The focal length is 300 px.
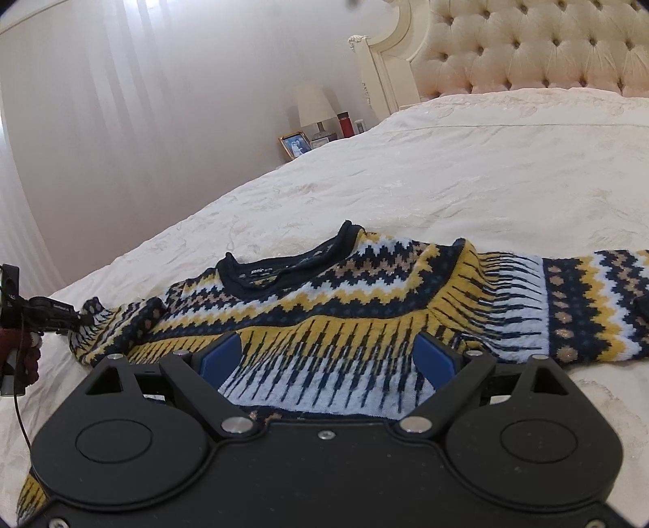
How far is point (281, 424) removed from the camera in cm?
5.7

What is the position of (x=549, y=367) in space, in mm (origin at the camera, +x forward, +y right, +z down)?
(71, 68, 31)

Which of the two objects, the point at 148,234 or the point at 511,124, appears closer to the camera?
the point at 511,124

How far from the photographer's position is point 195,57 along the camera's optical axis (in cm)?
114.7

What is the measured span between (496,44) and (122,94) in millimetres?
1560

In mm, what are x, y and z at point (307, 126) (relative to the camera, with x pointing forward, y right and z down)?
(1538, -114, -787)

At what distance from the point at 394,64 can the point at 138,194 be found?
1283 mm

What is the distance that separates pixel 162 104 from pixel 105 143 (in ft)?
1.076

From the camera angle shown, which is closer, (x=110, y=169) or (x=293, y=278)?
(x=293, y=278)

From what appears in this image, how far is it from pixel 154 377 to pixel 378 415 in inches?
4.51

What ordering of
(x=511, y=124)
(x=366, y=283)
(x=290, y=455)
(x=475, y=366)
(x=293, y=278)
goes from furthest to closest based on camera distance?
1. (x=511, y=124)
2. (x=293, y=278)
3. (x=366, y=283)
4. (x=475, y=366)
5. (x=290, y=455)

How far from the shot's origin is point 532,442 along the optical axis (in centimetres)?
4.4

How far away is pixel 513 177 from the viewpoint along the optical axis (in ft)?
1.171

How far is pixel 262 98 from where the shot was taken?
1.439 m

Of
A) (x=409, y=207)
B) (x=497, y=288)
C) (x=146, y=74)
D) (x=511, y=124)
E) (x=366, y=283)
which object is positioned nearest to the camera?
(x=497, y=288)

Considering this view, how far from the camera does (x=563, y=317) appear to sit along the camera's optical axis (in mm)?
148

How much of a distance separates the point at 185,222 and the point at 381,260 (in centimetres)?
59.9

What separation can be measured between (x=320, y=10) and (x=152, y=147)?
113.5 centimetres

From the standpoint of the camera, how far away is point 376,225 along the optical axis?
0.347 m

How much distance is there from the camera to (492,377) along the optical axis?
79 millimetres

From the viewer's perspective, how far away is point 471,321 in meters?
0.176

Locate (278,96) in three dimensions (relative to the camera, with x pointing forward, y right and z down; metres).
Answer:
(1.489, -0.281, -0.974)

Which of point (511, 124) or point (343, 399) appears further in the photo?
point (511, 124)
